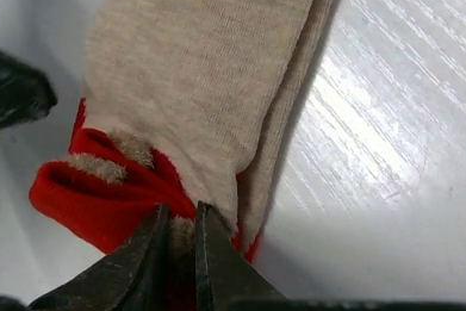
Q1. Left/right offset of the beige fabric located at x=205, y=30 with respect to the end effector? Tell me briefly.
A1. Roughly 0.7 cm right for the beige fabric located at x=205, y=30.

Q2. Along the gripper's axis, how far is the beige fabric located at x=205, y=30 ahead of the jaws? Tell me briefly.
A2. 3.8 cm forward.

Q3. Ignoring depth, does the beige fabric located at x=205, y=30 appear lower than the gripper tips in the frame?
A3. No.

